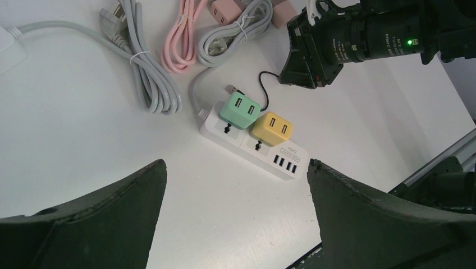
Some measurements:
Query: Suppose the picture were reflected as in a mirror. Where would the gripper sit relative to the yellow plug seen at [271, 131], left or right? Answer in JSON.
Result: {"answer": "right"}
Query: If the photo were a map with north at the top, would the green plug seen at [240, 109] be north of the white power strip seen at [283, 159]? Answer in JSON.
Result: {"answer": "yes"}
